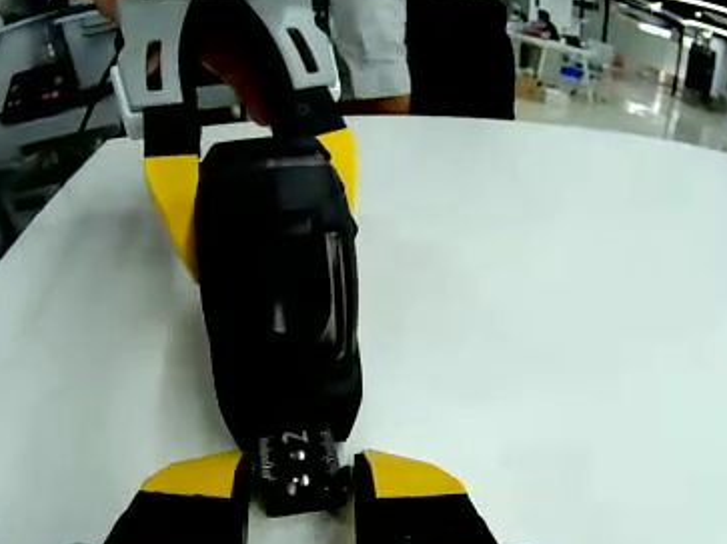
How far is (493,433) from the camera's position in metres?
0.152

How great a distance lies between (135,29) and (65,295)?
5.91 inches

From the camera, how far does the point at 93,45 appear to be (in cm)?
91.5

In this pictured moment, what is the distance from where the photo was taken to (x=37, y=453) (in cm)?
11.7

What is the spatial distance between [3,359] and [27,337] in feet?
0.062

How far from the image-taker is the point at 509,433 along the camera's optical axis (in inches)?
5.96

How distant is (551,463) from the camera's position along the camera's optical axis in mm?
139

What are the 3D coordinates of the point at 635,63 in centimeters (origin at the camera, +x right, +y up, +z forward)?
(368.8, 258.2, 422.5)

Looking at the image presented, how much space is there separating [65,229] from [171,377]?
18.2 centimetres

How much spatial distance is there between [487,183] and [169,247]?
10.26 inches

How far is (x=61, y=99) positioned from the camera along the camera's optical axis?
837 mm

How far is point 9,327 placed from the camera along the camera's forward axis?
0.169m

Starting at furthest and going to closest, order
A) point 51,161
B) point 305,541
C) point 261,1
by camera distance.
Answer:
point 51,161, point 261,1, point 305,541

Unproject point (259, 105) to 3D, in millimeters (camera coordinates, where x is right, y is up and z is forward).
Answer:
(-48, 80, 186)

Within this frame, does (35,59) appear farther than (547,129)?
Yes

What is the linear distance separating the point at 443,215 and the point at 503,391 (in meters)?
0.157

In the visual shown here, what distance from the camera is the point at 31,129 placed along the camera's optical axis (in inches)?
32.69

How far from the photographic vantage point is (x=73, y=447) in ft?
0.410

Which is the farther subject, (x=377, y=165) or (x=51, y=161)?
(x=51, y=161)

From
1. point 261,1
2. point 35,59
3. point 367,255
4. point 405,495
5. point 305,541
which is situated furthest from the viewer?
point 35,59

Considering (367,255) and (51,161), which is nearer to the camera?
(367,255)

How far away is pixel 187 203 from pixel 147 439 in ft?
0.304

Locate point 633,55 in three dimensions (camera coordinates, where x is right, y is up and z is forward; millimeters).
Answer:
(3681, 2694, 4211)
